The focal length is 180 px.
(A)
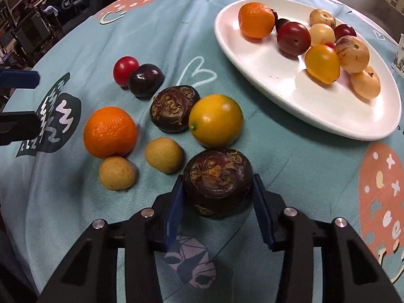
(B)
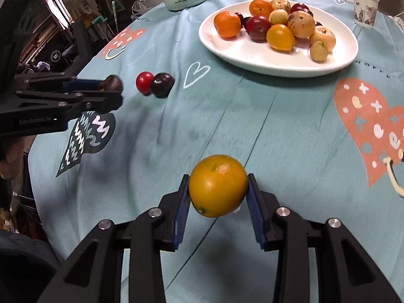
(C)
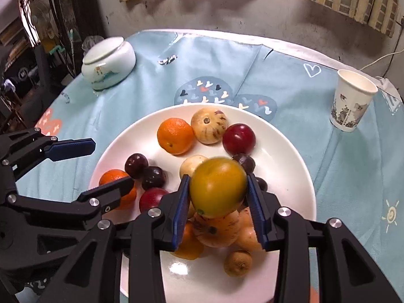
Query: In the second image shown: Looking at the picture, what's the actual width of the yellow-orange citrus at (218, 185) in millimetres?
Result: 36
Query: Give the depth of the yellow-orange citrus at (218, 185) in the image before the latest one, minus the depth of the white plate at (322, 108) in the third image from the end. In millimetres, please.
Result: -50
